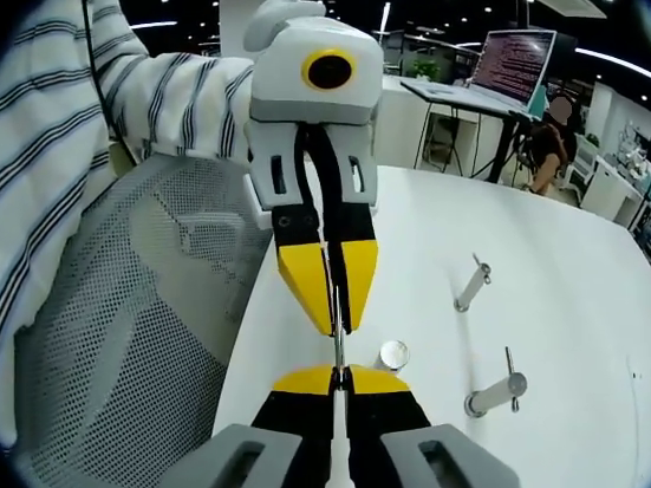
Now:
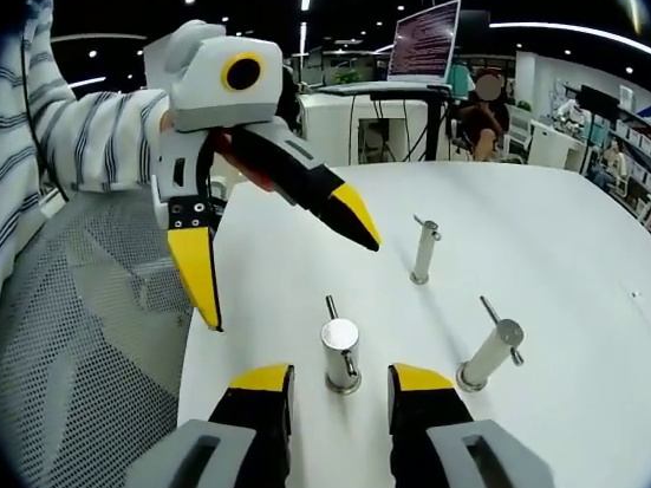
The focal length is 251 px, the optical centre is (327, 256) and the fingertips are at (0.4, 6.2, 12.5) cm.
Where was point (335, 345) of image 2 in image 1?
[389, 365]
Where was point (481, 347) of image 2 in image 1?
[492, 386]
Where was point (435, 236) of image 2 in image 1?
[486, 280]
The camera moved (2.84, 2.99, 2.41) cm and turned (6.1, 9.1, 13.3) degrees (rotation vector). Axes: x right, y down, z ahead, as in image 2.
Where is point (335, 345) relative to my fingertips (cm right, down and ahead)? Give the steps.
Same point in image 1: (389, 365)
Lens distortion: too large to triangulate
Estimated depth: about 11.9 cm
Right of the camera: about 0.4 cm
Down from the camera: about 4.4 cm
Offset = (right, down, depth) - fingertips = (0.4, 4.4, 11.9) - (0.4, 6.2, 12.5) = (0.0, -1.8, -0.6) cm
Between the fingers? maybe
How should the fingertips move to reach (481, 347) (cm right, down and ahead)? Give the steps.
Same point in image 1: (492, 386)
Lens distortion: too large to triangulate
Estimated depth: about 13.3 cm
Right of the camera: about 10.0 cm
Down from the camera: about 6.0 cm
Offset = (right, down, depth) - fingertips = (10.0, 6.0, 13.3) - (0.4, 6.2, 12.5) = (9.6, -0.2, 0.8) cm
Between the fingers? no
